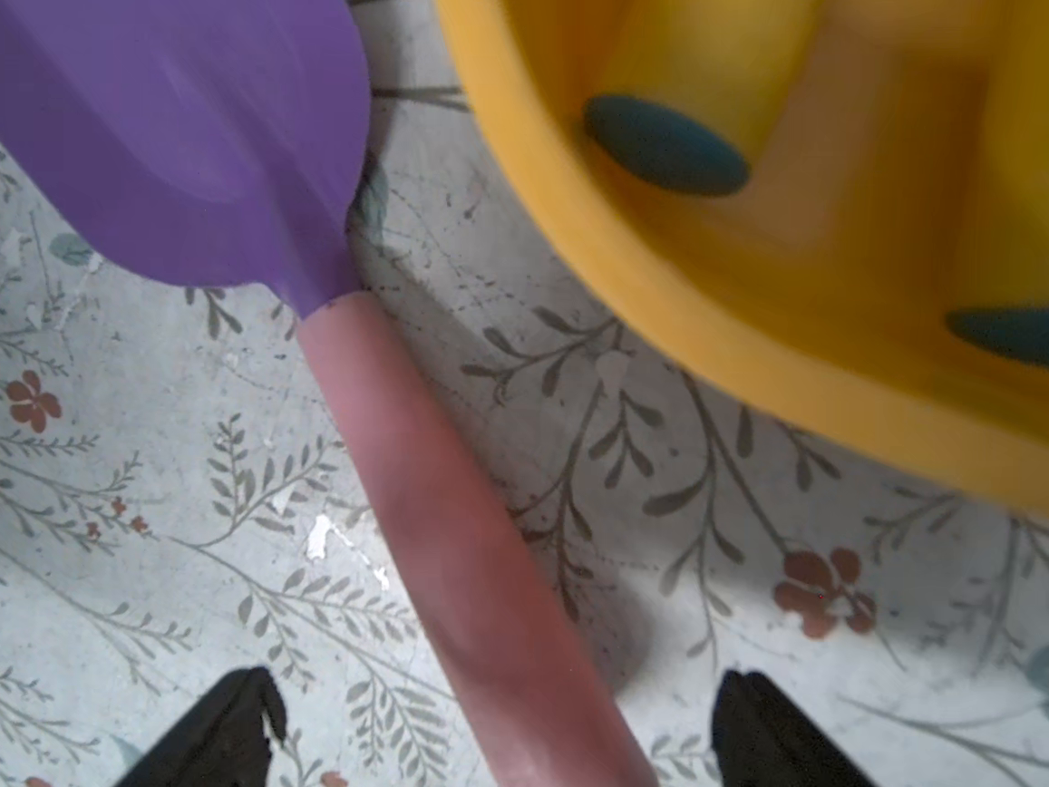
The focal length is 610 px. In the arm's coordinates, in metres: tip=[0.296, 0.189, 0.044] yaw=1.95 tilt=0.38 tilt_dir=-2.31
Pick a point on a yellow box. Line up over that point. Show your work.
Yellow box: pixel (691, 312)
Where the gripper would land: (516, 656)
Offset right in the image: about 0.021 m
Offset up in the image: about 0.058 m
Image right, in the arm's axes = (cos(yaw), sin(yaw)) = (cos(1.95), sin(1.95)) = (-0.370, 0.929)
Image up, in the arm's axes = (-sin(yaw), cos(yaw)) = (-0.929, -0.370)
Move = offset right * image right + offset up * image up = 0.021 * (-0.370, 0.929) + 0.058 * (-0.929, -0.370) = (-0.062, -0.002) m
New position = tip + move = (0.296, 0.189) + (-0.062, -0.002) = (0.234, 0.187) m
Distance to move = sqrt((-0.062)^2 + (-0.002)^2) = 0.062 m
Lined up to begin with (within 0.02 m)? 0.062 >= 0.02, so no
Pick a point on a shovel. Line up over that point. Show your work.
Shovel: pixel (336, 350)
Where the gripper would land: (516, 656)
Offset right in the image: about -0.038 m
Offset up in the image: about 0.047 m
Image right, in the arm's axes = (cos(yaw), sin(yaw)) = (cos(1.95), sin(1.95)) = (-0.370, 0.929)
Image up, in the arm's axes = (-sin(yaw), cos(yaw)) = (-0.929, -0.370)
Move = offset right * image right + offset up * image up = -0.038 * (-0.370, 0.929) + 0.047 * (-0.929, -0.370) = (-0.030, -0.053) m
New position = tip + move = (0.296, 0.189) + (-0.030, -0.053) = (0.266, 0.136) m
Distance to move = sqrt((-0.030)^2 + (-0.053)^2) = 0.061 m
Lined up to begin with (within 0.02 m)? 0.061 >= 0.02, so no
